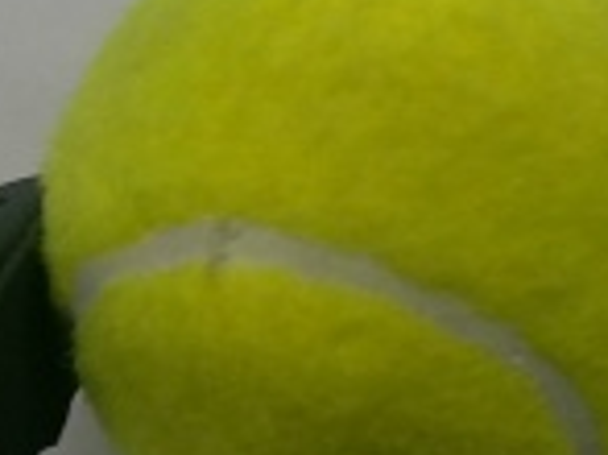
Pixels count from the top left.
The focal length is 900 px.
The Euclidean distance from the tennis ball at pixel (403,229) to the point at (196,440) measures 2 centimetres.
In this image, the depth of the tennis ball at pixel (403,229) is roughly 6 centimetres.
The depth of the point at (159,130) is 7 centimetres.
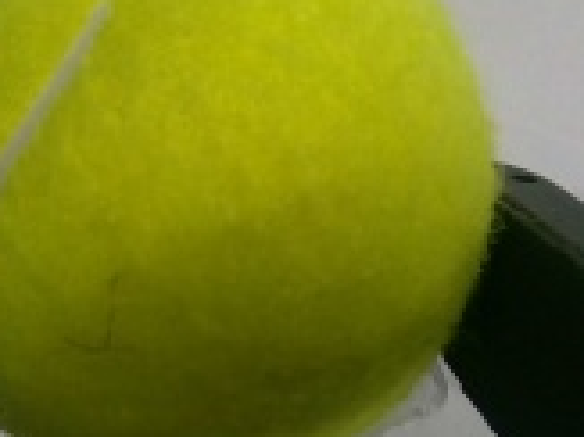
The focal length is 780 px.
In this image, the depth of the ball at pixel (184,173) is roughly 6 centimetres.
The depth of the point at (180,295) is 7 centimetres.
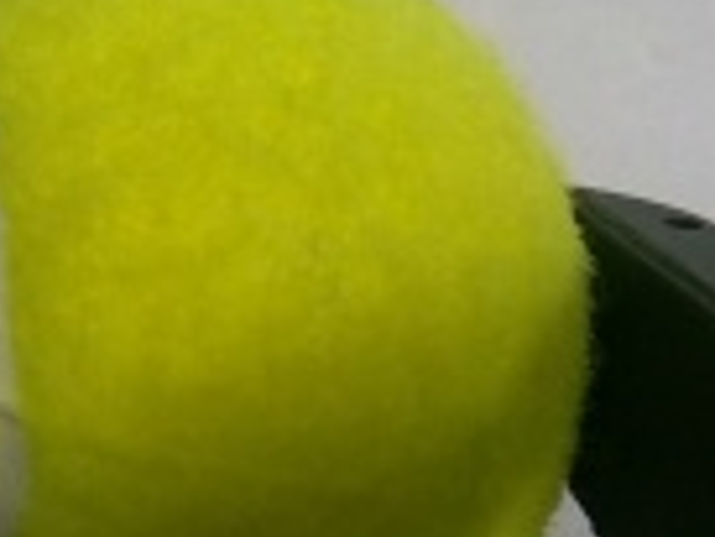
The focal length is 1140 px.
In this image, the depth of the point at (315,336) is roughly 8 centimetres.
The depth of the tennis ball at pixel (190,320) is 8 centimetres.
